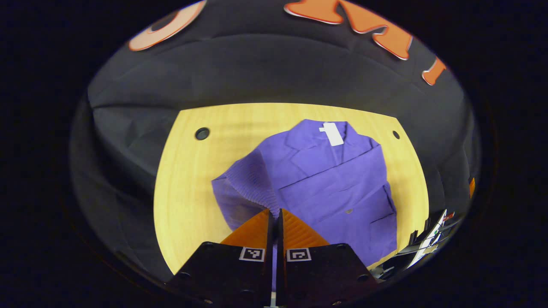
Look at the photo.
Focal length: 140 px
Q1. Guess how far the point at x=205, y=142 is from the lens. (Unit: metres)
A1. about 0.411 m

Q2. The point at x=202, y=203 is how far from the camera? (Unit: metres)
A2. about 0.316 m

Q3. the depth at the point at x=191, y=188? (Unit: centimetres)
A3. about 33.3 cm

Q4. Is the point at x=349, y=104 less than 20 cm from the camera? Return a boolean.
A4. false

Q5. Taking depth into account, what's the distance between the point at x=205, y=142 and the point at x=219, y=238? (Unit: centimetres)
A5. about 33.4 cm

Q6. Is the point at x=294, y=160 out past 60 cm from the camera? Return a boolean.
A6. false

